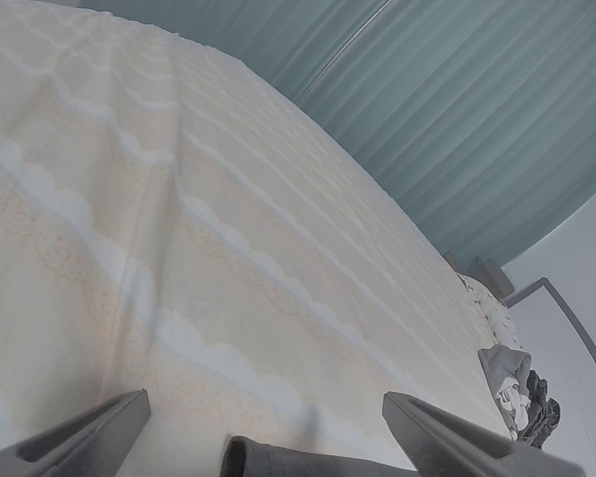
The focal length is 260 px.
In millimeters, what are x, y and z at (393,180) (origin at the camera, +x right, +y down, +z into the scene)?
(563, -350, 1495)

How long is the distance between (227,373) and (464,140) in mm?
1696

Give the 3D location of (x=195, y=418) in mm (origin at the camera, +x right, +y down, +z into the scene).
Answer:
(-37, 67, 76)

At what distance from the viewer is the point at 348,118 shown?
1.360 meters

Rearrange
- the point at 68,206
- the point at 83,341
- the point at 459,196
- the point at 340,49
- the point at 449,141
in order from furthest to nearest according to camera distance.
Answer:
the point at 459,196 > the point at 449,141 > the point at 340,49 > the point at 68,206 > the point at 83,341

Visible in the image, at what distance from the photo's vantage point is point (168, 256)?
116 millimetres

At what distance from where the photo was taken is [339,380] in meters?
0.147

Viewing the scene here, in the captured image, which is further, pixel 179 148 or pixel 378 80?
pixel 378 80

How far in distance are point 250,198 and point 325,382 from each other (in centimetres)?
15.6

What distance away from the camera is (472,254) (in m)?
1.708

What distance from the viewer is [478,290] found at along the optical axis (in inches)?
48.24

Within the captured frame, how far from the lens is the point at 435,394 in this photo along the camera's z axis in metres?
0.236

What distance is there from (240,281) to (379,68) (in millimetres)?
1483

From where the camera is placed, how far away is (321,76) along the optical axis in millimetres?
1269

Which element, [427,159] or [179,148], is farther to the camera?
[427,159]

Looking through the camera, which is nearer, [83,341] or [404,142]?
[83,341]

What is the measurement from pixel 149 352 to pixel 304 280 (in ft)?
0.432

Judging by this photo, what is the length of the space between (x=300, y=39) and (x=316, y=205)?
1313mm

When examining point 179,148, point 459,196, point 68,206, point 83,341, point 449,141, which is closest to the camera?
point 83,341

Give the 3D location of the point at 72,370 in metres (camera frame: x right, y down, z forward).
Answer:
(-0.073, 0.041, 0.056)

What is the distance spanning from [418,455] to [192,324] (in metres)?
0.100

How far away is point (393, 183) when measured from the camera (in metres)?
1.506

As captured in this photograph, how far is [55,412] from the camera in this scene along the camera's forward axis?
4.4 centimetres
